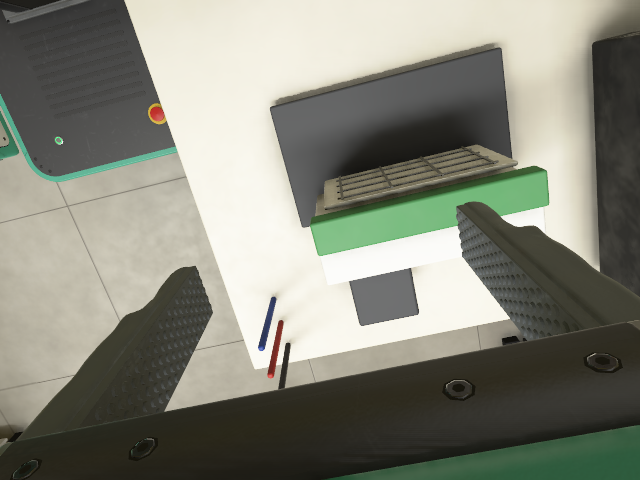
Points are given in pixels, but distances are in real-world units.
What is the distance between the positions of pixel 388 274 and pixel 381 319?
0.061 m

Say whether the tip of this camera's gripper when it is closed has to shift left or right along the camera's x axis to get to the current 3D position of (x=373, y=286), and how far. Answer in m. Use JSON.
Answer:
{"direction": "right", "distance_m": 0.060}

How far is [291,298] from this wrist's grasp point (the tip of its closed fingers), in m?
0.462

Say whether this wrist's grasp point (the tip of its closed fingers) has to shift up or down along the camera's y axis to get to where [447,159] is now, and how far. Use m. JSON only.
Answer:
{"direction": "up", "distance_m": 0.097}

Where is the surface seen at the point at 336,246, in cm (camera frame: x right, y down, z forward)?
(1.6, 0.6, 41.7)

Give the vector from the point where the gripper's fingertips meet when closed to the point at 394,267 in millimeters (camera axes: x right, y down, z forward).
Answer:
(71, 18, 250)

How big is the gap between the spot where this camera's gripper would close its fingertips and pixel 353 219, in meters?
0.226

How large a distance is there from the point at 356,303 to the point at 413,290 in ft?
0.229

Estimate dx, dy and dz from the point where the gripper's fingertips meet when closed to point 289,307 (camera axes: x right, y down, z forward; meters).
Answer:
(-0.049, 0.090, 0.458)

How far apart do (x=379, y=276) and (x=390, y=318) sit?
0.192ft

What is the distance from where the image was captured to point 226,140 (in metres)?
0.563

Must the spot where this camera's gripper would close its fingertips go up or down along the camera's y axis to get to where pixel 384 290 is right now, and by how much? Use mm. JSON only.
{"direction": "down", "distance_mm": 51}

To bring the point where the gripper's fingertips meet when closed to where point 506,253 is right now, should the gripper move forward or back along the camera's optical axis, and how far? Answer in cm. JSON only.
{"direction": "back", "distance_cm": 5.9}

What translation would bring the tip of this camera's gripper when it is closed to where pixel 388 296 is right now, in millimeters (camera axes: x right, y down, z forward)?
(79, 59, 338)

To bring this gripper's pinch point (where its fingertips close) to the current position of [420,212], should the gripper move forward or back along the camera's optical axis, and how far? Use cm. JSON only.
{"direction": "forward", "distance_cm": 21.9}

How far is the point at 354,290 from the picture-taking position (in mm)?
522

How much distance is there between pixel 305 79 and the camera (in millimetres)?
536

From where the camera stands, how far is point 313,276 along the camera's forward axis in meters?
0.626

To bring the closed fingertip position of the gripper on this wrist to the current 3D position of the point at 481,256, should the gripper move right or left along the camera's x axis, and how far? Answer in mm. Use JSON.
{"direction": "right", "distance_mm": 53}

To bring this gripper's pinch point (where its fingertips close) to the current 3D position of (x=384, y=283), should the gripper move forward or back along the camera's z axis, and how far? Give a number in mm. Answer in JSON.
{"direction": "forward", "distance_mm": 332}
